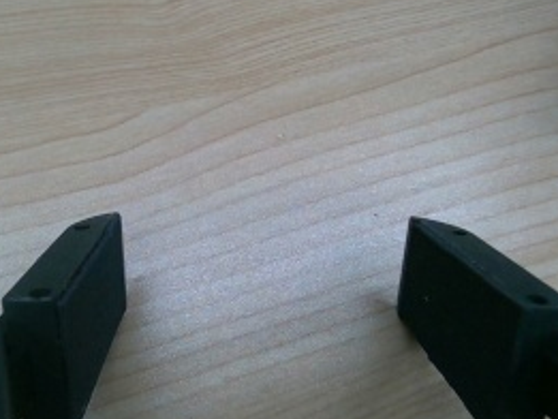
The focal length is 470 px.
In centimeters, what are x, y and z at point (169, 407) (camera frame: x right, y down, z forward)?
(-2.3, 4.2, 9.4)

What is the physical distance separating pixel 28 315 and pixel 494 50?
6.35 inches

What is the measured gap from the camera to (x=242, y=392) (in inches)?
3.86

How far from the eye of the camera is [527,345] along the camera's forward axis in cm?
6.8

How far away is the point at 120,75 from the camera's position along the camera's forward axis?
5.52 inches

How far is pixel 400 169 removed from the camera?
5.26 inches

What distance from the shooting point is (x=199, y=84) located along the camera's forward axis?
142 mm

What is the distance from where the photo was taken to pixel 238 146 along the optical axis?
0.131 meters

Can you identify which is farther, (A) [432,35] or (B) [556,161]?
(A) [432,35]

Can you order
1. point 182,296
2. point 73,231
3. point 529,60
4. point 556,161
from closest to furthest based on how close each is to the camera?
1. point 73,231
2. point 182,296
3. point 556,161
4. point 529,60

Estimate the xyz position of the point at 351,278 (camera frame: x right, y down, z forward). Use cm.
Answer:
(1.7, 1.7, 11.5)

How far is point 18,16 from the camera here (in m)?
0.149

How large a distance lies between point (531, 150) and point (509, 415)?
0.093 metres

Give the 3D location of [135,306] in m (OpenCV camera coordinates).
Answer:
(-0.033, 0.023, 0.104)

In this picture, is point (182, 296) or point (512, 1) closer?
point (182, 296)

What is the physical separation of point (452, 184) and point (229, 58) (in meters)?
0.077

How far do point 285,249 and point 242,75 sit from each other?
60 millimetres

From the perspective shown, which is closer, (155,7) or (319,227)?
(319,227)

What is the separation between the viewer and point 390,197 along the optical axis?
0.128 m

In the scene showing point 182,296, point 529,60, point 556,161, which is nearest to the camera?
point 182,296

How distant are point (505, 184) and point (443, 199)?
0.062ft

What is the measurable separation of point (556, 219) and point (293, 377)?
0.270 feet

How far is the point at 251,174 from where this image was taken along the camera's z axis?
0.127m
